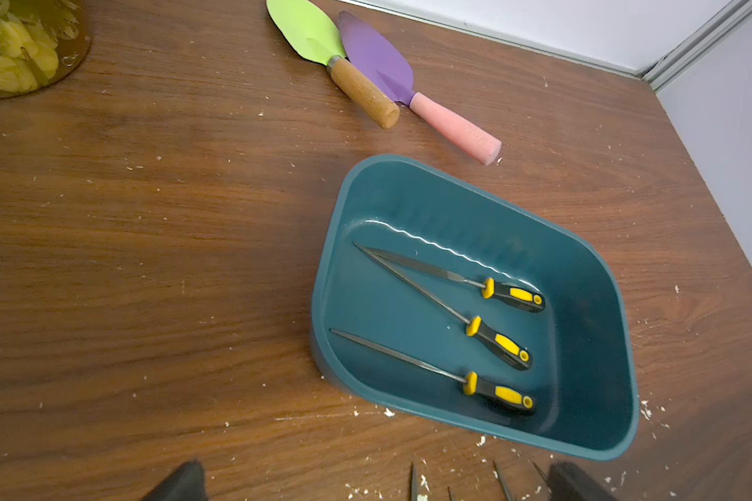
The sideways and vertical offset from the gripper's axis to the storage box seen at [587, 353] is 18 centimeters right and 10 centimeters down.
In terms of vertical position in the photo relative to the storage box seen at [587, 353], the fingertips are further down.
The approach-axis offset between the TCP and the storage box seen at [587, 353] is 17 centimeters.
